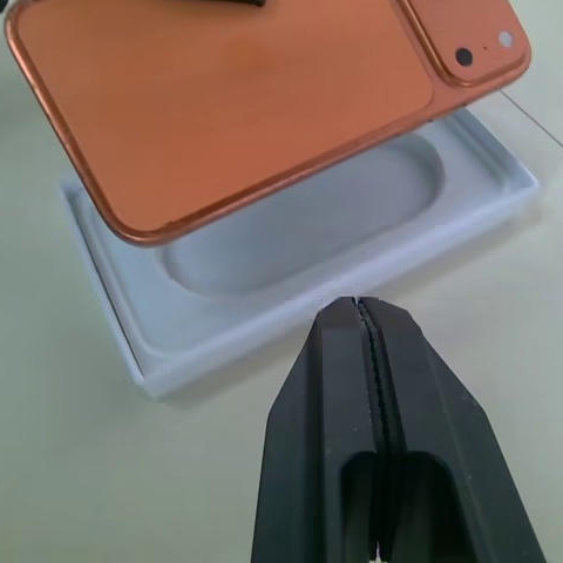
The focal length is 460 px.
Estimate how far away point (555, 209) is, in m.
0.223
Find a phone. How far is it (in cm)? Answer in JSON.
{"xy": [164, 131], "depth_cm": 13.6}
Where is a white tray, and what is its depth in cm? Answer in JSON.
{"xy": [196, 302], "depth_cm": 18.4}
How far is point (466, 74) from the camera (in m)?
0.161
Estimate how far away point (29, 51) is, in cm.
13.0
